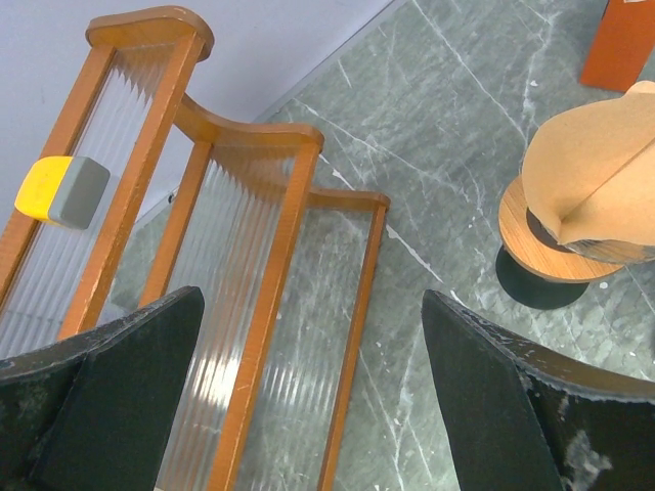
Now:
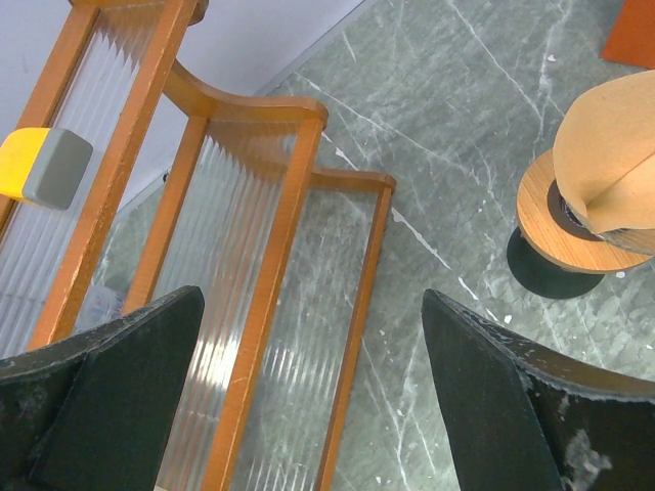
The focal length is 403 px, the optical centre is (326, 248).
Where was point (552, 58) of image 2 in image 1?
[534, 83]
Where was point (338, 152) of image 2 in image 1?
[335, 173]
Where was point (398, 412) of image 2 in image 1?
[395, 421]
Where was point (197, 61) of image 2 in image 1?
[201, 90]
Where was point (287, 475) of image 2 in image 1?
[288, 485]
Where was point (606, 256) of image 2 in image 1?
[581, 266]
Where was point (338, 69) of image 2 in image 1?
[334, 95]
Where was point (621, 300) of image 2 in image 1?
[605, 309]
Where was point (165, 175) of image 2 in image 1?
[170, 196]
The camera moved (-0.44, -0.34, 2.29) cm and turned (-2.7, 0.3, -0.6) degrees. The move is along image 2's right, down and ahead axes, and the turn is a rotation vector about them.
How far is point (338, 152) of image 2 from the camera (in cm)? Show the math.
In image 1: (335, 173)
Lens distortion: small
With the camera's turn undone = (335, 173) rotated by (2.7, -0.3, 0.6) degrees = (334, 153)
Parallax in x = 334 - 338 = -4 px, too small to triangulate
Depth ≈ 52.6 cm
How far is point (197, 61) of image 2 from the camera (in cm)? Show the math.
In image 1: (201, 90)
Lens distortion: small
With the camera's turn undone = (201, 90) rotated by (2.7, -0.3, 0.6) degrees = (198, 66)
Parallax in y = 66 - 61 = 5 px, too small to triangulate
Depth ≈ 53.7 cm
